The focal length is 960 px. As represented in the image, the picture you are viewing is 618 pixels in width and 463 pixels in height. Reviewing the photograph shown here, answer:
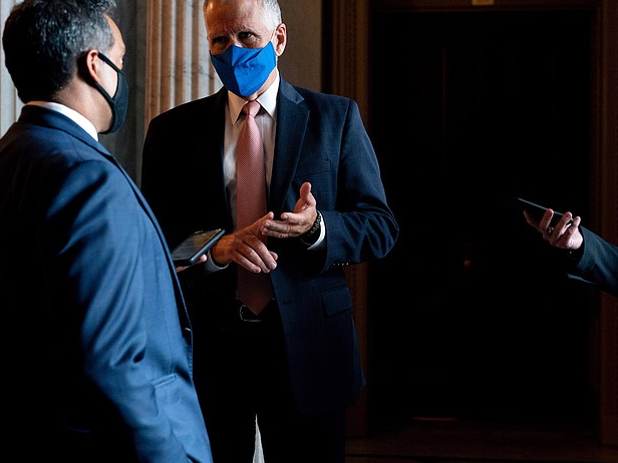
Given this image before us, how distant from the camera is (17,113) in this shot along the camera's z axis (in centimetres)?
384

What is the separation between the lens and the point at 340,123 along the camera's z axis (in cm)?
267

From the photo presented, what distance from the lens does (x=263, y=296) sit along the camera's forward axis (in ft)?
8.29

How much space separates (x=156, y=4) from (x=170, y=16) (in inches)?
3.2

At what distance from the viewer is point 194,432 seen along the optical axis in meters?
1.76

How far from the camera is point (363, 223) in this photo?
2573mm

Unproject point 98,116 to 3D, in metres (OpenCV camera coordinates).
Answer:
(-0.39, -0.21, 1.76)

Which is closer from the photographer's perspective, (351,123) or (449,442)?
(351,123)

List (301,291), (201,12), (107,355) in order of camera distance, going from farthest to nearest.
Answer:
(201,12), (301,291), (107,355)

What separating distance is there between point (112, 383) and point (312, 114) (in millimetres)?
1285

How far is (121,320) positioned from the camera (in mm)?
1581

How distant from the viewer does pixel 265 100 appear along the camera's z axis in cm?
265

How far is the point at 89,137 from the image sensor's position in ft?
5.60

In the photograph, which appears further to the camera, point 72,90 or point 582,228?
point 582,228

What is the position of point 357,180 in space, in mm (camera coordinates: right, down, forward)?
(134, -140, 2638)

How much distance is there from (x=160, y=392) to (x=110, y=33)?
66 centimetres

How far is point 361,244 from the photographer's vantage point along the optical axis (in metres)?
2.56

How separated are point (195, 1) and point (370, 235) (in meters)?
1.59

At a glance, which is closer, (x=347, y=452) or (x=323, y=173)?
(x=323, y=173)

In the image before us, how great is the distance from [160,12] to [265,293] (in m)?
1.65

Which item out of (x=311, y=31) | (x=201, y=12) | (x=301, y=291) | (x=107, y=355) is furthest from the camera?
(x=311, y=31)

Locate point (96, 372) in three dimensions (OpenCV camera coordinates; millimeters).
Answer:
(-344, 229, 1550)

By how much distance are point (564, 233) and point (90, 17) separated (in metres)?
1.33
